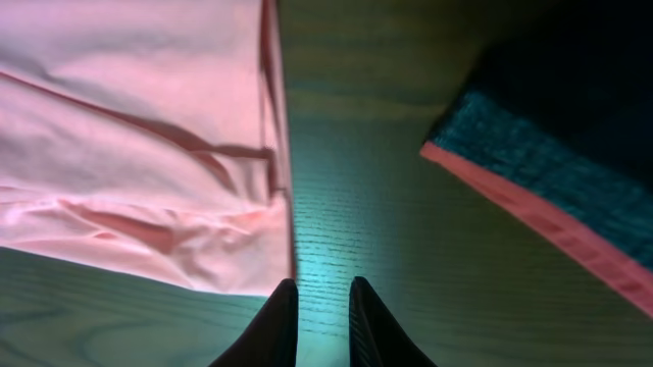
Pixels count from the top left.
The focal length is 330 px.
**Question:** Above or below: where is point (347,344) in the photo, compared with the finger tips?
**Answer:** Below.

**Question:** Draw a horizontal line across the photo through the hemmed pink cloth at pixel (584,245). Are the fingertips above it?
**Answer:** No.

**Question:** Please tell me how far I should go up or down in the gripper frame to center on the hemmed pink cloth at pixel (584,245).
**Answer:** Down 4.9 cm.

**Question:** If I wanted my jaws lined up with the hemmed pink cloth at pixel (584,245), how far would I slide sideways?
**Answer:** Right 16.1 cm.

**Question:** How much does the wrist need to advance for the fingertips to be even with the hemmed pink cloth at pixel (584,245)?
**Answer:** About 9.8 cm.

